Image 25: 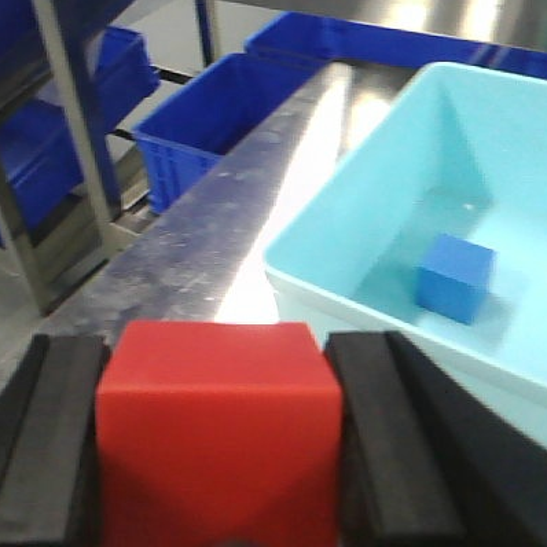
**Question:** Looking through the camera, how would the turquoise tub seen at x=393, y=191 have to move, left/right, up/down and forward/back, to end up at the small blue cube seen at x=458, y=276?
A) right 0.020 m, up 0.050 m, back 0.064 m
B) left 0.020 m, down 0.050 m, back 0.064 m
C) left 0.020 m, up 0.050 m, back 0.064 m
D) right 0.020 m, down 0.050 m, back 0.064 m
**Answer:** D)

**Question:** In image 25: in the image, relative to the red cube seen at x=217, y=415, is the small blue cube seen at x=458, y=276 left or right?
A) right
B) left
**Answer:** A)

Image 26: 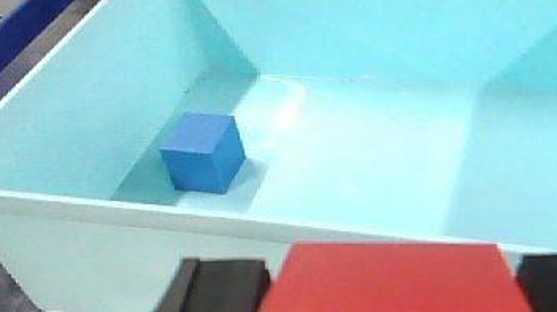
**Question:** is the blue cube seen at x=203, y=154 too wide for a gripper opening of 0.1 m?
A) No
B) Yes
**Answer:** A)

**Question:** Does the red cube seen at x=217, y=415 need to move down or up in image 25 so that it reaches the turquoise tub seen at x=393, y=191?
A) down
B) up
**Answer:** B)

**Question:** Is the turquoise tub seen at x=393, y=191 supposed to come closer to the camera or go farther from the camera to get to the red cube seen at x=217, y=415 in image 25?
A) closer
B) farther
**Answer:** A)

